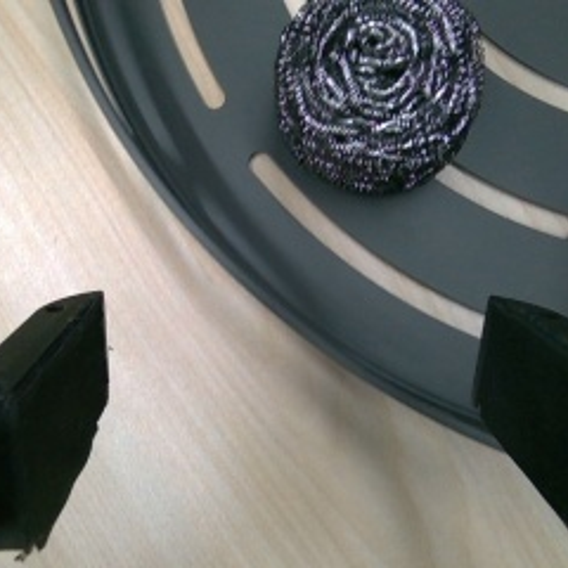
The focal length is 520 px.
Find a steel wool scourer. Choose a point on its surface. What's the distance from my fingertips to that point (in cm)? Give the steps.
Where the fingertips would meet: pixel (281, 313), depth ~ 11.2 cm
Steel wool scourer: pixel (379, 93), depth ~ 13.6 cm
Ahead = object depth - fingertip depth = 13.6 - 11.2 = 2.4 cm
Right of the fingertips ~ 2.8 cm
Down from the fingertips ~ -5.7 cm
Distance = sqrt(ahead**2 + right**2 + down**2) = sqrt(2.4**2 + 2.8**2 + (-5.7)**2) = 6.8 cm
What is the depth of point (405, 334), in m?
0.17
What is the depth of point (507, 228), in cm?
17.1
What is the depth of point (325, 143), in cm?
14.1
